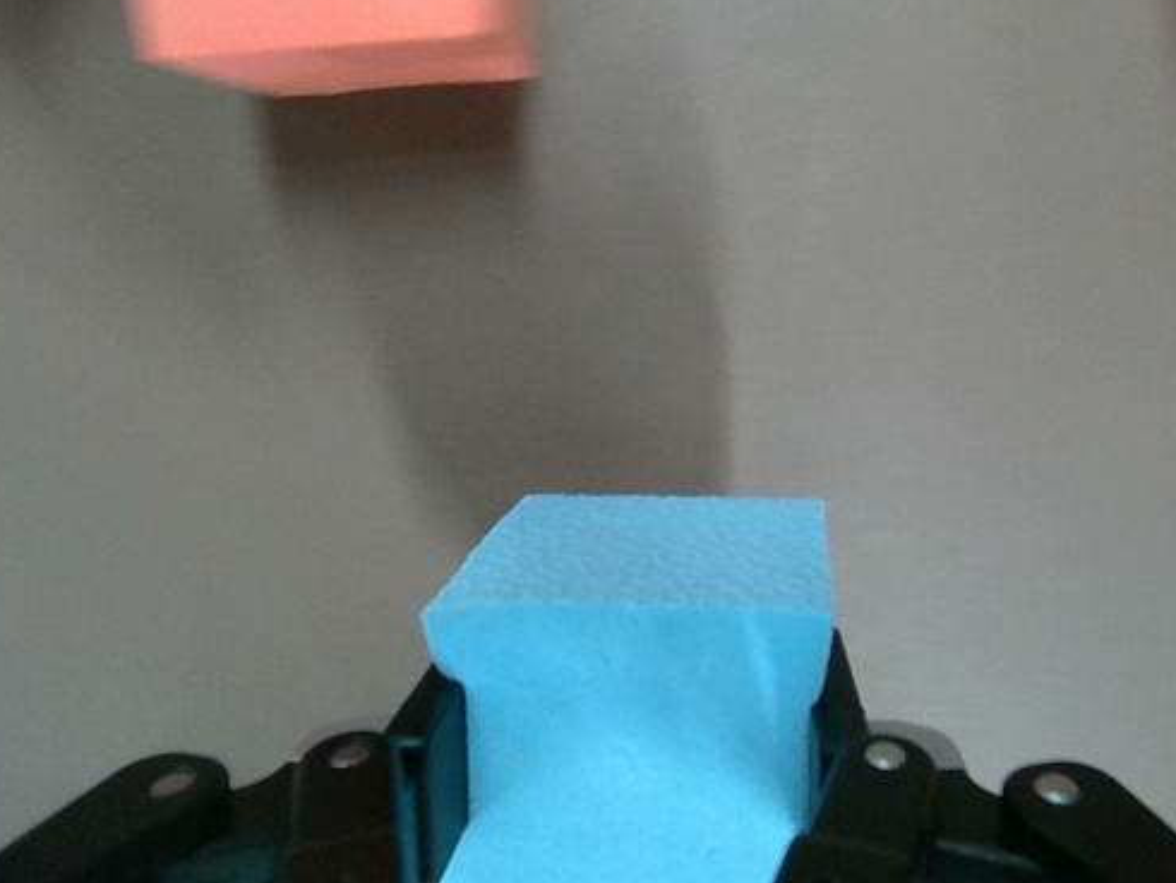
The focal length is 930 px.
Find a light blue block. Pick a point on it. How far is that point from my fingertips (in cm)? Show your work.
Where the fingertips would meet: pixel (645, 707), depth ≈ 16.4 cm
Light blue block: pixel (634, 644), depth ≈ 13.2 cm
Forward = object depth - fingertip depth = 13.2 - 16.4 = -3.2 cm
Right of the fingertips ≈ 0.1 cm
Down from the fingertips ≈ -2.1 cm
Distance = √(forward² + right² + down²) = √((-3.2)² + 0.1² + (-2.1)²) = 3.8 cm
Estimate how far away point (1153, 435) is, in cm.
24.1
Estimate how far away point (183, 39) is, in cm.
15.9
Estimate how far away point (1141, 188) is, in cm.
23.1
